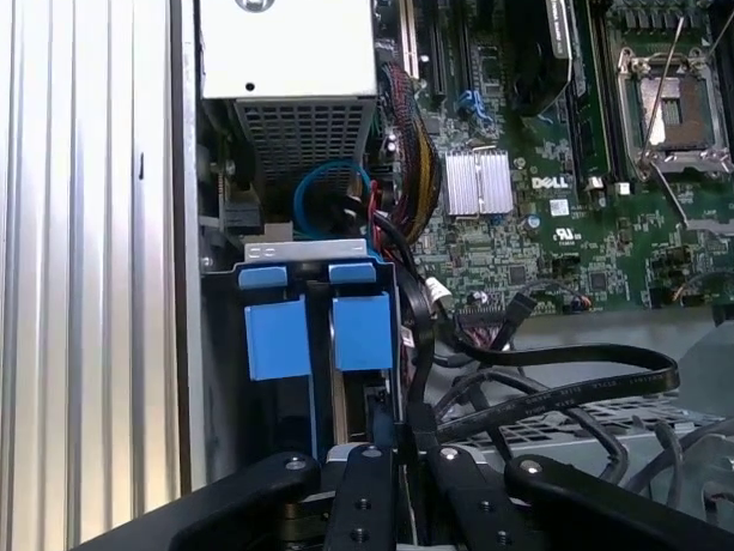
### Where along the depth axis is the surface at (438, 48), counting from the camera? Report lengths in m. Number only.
0.327

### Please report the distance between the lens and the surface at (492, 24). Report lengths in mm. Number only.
337

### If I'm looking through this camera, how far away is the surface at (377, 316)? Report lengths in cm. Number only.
16.9

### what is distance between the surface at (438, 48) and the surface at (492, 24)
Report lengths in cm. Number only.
4.7

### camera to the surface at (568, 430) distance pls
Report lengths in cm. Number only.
24.8

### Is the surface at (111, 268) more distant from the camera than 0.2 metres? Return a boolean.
true

